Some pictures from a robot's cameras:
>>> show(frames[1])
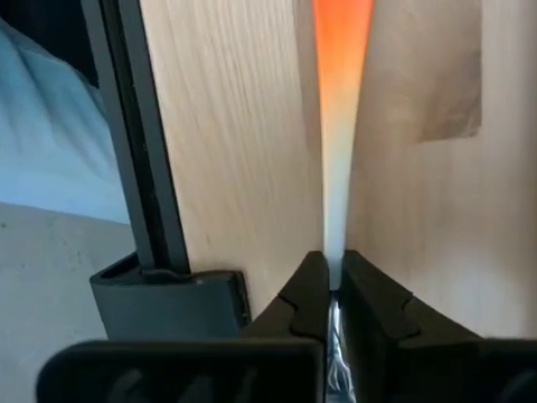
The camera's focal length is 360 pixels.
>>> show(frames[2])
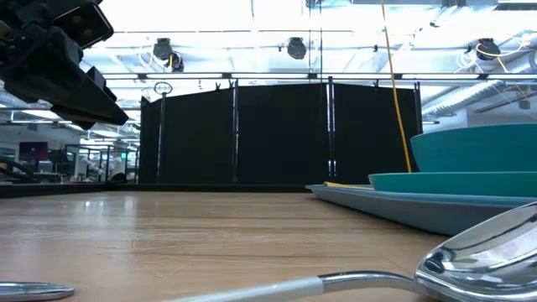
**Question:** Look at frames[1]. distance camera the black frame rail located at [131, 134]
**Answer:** approximately 12.1 centimeters

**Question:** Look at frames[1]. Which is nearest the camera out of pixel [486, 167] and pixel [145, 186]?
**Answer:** pixel [486, 167]

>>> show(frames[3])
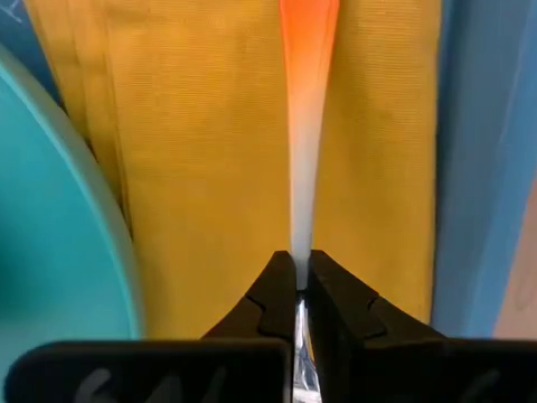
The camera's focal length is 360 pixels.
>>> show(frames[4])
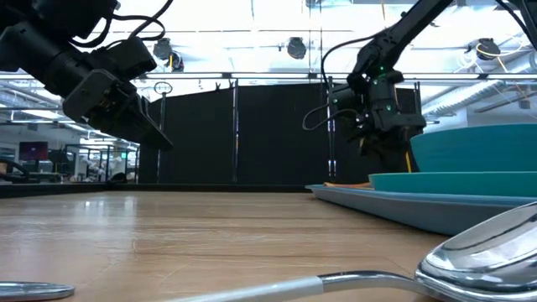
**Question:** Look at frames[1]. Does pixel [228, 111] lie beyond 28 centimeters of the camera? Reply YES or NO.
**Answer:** NO

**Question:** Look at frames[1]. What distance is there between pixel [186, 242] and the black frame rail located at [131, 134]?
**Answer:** approximately 4.0 centimeters

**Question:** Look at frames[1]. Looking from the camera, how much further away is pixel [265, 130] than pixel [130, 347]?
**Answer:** approximately 7.4 centimeters

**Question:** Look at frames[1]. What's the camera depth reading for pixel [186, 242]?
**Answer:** approximately 13.0 centimeters

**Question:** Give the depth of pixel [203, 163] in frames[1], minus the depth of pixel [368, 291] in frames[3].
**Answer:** 4.2 centimeters

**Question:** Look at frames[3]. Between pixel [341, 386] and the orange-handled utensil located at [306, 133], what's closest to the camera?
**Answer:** pixel [341, 386]

